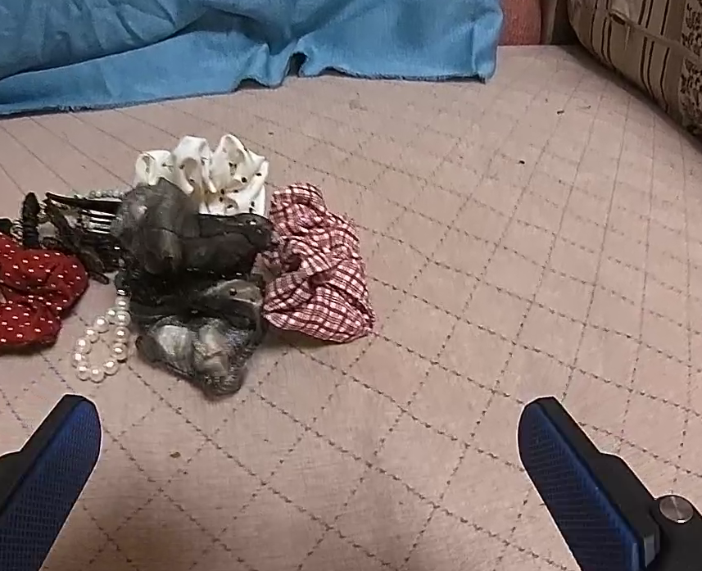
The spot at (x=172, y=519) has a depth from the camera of nineteen centimetres.
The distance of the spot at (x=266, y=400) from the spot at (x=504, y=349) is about twelve centimetres.
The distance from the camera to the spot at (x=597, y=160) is thirty-nine centimetres.
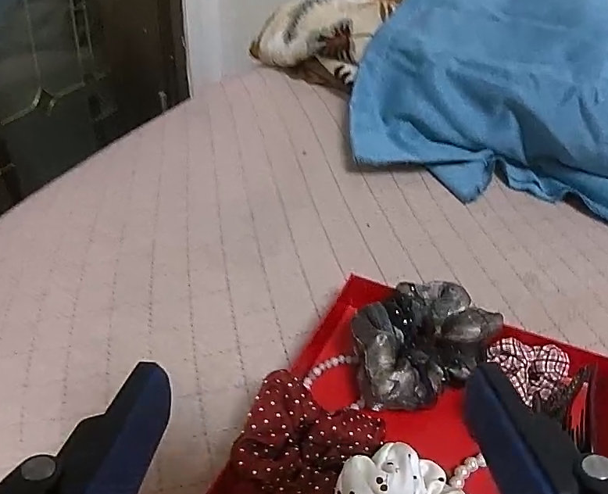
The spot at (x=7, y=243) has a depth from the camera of forty-six centimetres.
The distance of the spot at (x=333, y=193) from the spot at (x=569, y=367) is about thirty-two centimetres.
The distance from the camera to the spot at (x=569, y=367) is thirty-two centimetres.
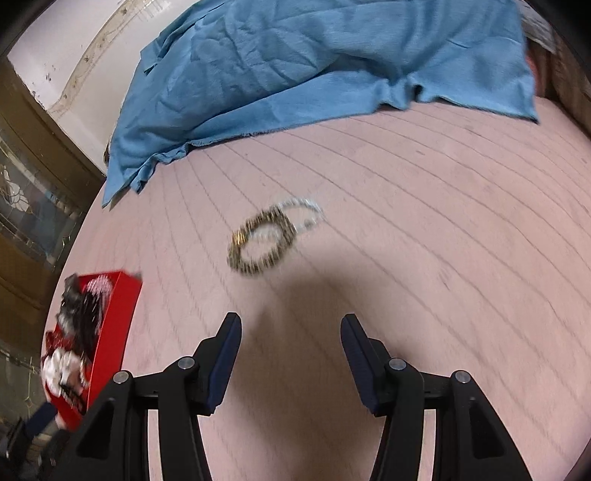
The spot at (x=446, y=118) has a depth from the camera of twenty-two centimetres.
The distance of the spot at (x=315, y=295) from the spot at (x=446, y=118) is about twenty-seven centimetres.
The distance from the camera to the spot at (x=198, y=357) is eight centimetres.
